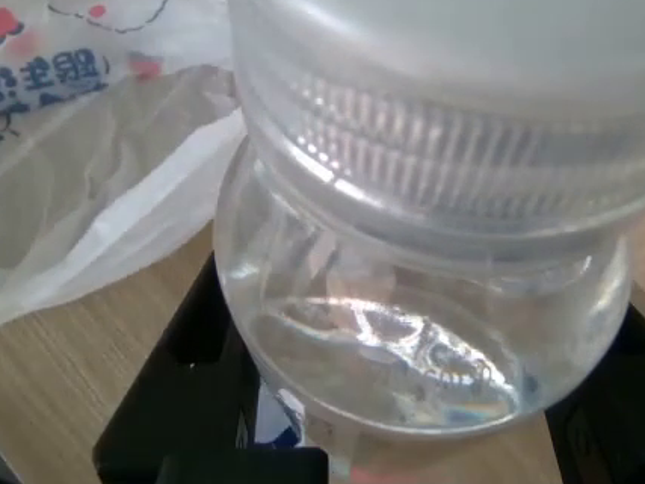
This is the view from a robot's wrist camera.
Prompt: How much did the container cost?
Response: The photo can't tell me what the container cost.

Prompt: Which is further into the scene, the white shopping bag seen at (x=27, y=145) or the point at (x=183, y=481)?
Response: the white shopping bag seen at (x=27, y=145)

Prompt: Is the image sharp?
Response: No, the picture looks rather soft and blurry.

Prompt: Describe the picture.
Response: A clear, round container with a ridged lid sits between black gripper parts above a wood-look surface, with a printed, translucent white plastic bag at the upper left.

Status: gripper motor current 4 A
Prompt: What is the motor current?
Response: The gripper motor current is 4 A.

